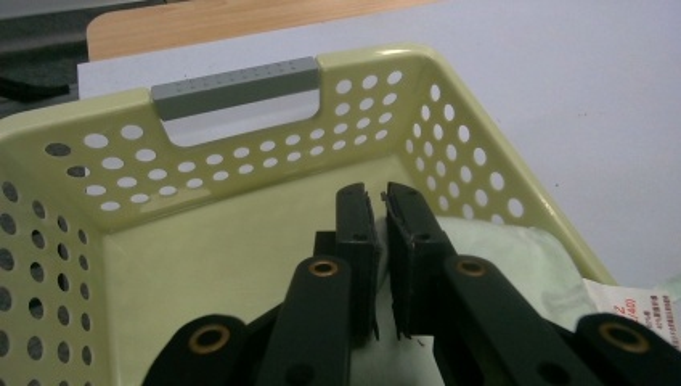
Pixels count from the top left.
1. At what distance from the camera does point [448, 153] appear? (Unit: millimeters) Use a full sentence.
Point [448, 153] sits 193 mm from the camera.
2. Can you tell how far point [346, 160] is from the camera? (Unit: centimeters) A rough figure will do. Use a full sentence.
From where the picture was taken, point [346, 160] is about 24 cm away.
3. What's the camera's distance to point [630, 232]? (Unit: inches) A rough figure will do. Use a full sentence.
From the lens, point [630, 232] is about 9 in away.
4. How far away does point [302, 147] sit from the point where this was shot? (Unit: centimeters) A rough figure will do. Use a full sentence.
The distance from the camera to point [302, 147] is 21 cm.
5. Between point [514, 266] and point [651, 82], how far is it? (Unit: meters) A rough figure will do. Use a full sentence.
The Euclidean distance from point [651, 82] to point [514, 266] measures 0.33 m.
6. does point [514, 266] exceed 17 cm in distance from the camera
no
